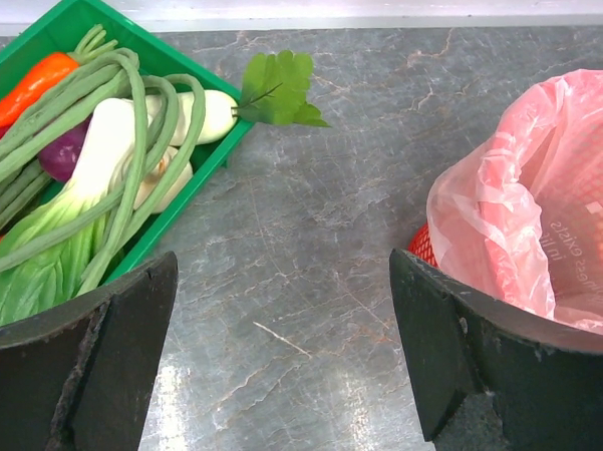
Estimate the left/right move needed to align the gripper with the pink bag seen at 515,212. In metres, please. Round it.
Looks like 0.14 metres to the right.
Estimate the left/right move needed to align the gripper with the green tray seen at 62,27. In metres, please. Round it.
Looks like 0.24 metres to the left.
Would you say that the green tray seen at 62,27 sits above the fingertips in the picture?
Yes.
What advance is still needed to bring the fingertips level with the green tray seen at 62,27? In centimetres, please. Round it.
About 34 centimetres, forward only.
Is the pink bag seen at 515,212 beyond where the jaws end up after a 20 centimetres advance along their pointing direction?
No.
